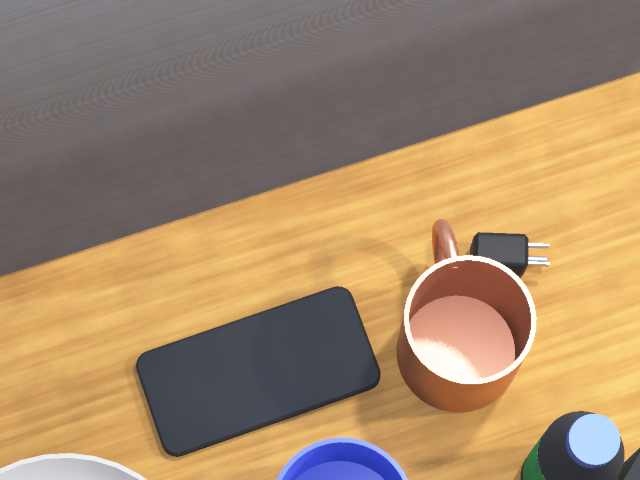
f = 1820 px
- Point <202, 355> — depth (m)? Digits only.
= 1.22
- Can you tell how far the bottle at <576, 450> is from the camera (m)? Digits only.
= 1.06
- Checking: how far is point <534, 245> from my camera right now (m)? Digits only.
= 1.22
- how far between the mug at <463, 328> and the bottle at <576, 450>
Report lengths in m. Digits only.
= 0.19
- how far apart the plug at <508, 250> and the phone at <257, 371>
Report lengths in m. Digits only.
= 0.19
- At what distance from the camera does the plug at <508, 250> appear (m)? Digits only.
= 1.21
- What's the distance from my viewpoint to the phone at <257, 371> (m)? Digits only.
= 1.22
- From the viewpoint of this shot, is the mug at <463, 328> under 0.8 metres away?
= Nope.
